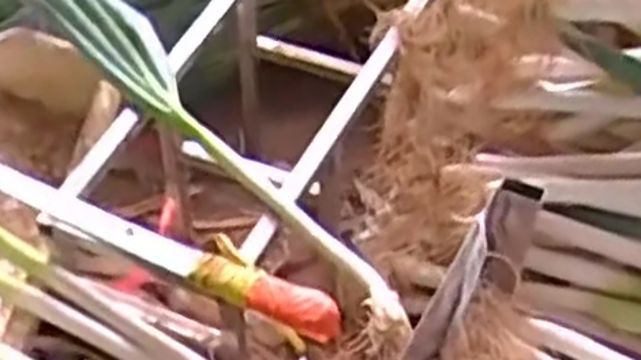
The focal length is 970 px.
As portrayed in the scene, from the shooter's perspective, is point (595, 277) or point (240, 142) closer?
point (595, 277)

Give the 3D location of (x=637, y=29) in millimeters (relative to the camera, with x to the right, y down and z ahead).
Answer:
(299, -142, 920)

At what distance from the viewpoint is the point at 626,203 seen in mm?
913

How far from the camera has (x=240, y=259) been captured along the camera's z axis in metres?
0.808

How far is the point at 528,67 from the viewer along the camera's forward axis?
0.925 m

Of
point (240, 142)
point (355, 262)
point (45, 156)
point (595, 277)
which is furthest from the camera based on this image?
point (240, 142)

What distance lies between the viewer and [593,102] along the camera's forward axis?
3.105ft

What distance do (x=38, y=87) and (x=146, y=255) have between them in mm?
316

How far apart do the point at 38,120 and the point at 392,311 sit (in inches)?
19.52

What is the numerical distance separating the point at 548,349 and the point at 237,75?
0.490 metres

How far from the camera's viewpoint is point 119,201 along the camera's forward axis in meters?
1.205

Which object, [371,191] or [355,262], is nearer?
[355,262]

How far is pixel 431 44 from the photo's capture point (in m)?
0.957

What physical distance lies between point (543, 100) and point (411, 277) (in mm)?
232

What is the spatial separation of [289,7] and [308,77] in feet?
0.351

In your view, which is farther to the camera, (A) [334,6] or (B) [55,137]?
(A) [334,6]

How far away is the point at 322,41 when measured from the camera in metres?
1.224

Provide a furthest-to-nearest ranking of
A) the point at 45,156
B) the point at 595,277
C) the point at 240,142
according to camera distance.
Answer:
the point at 240,142, the point at 45,156, the point at 595,277

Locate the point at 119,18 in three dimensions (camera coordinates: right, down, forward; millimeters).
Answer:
(-206, -165, 992)

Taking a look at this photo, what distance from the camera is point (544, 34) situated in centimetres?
89.3

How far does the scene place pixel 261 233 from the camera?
33.38 inches

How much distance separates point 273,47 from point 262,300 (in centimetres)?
41.0

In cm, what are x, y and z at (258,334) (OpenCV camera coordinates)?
(-6.8, 17.0, 106.3)
